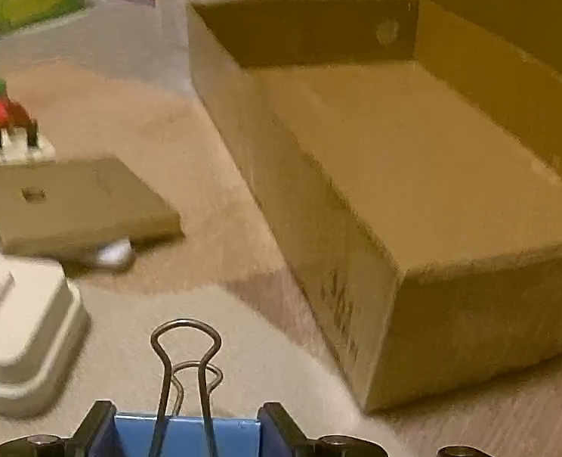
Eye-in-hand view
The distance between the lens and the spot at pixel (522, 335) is 20.3 cm.
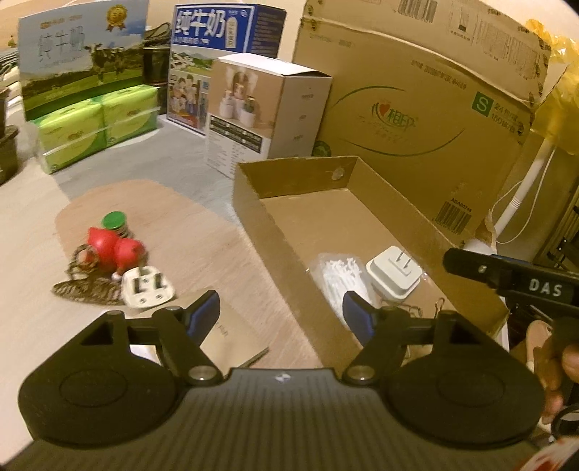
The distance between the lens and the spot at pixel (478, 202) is 34.6 cm.
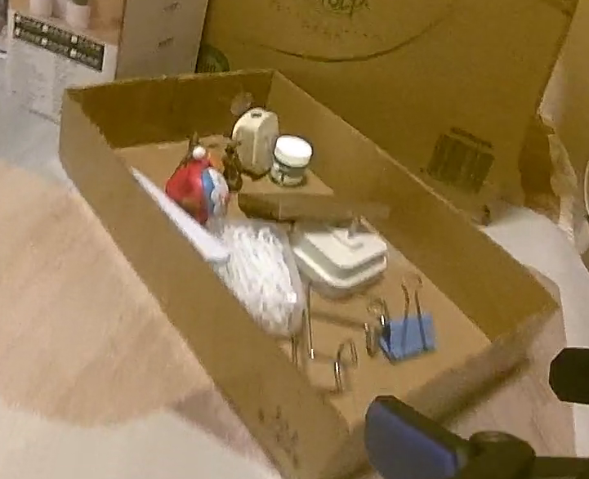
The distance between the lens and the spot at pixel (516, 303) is 41.8 cm.
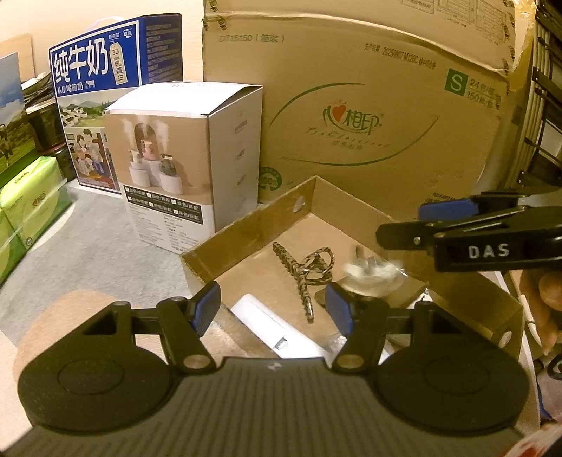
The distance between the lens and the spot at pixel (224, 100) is 20.9 cm.
